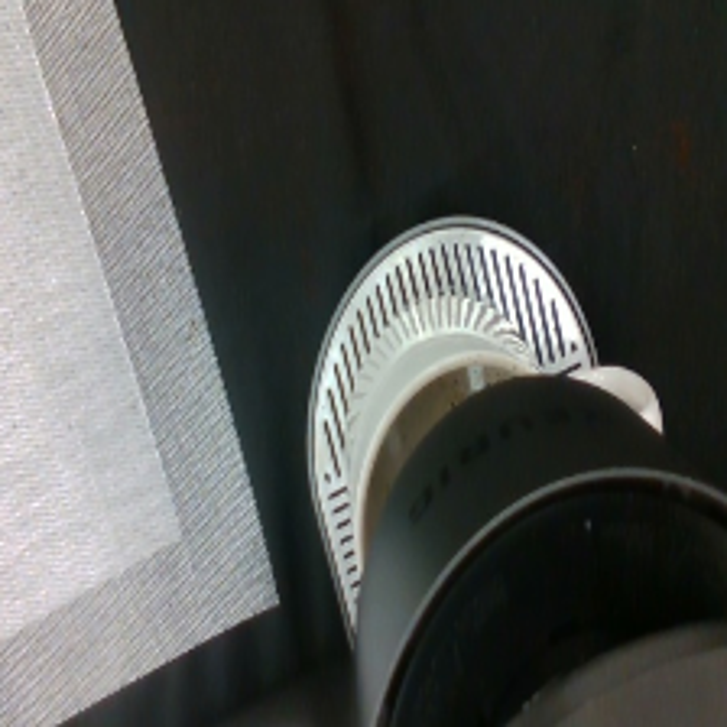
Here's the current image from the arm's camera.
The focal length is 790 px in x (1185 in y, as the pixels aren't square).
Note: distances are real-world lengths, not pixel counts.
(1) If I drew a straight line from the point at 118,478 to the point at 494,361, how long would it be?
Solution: 0.221 meters
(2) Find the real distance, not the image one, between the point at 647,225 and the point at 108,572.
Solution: 0.308 meters
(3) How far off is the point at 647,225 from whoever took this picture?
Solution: 0.412 meters
